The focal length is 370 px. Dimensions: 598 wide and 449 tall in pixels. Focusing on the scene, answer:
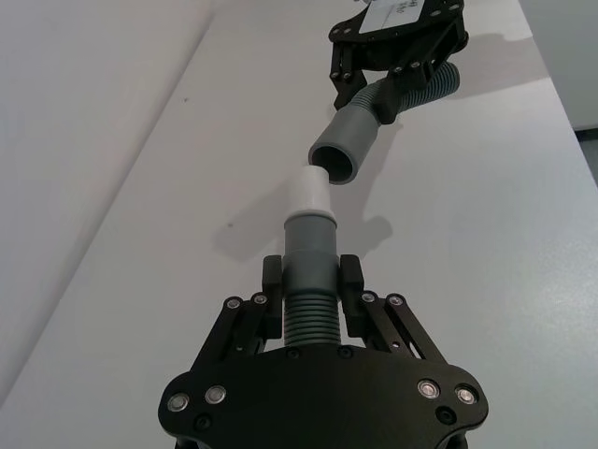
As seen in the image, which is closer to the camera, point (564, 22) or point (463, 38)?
point (463, 38)

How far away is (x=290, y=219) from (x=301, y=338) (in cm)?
5.5

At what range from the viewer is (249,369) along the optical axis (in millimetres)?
106

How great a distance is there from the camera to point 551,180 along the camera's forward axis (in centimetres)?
32.8

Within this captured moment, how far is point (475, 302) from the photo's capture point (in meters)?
0.277

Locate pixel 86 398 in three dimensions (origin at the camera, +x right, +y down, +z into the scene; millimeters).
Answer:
(-158, 129, 272)

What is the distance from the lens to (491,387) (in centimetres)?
23.8

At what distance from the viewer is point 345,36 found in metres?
0.253

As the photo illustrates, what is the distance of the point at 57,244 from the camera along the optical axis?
15.44 inches

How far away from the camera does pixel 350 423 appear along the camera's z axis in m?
0.089

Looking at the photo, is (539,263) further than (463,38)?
Yes

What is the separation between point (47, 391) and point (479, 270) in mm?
351

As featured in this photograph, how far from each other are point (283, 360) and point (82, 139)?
0.430 metres

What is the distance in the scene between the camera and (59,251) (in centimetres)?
39.0

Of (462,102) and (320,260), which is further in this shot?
(462,102)

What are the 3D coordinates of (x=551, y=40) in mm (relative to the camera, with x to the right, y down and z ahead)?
(655, -478, 940)

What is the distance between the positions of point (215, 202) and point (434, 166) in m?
0.235

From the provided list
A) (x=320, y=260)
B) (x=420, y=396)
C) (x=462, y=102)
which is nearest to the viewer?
(x=420, y=396)

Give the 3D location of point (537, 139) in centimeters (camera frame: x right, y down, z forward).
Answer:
(23.7, -8.5, 36.1)

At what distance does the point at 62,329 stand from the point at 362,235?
0.913 ft

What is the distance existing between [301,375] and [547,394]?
8.35 inches

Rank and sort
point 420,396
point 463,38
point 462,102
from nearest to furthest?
point 420,396, point 463,38, point 462,102

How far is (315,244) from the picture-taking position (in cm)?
16.2
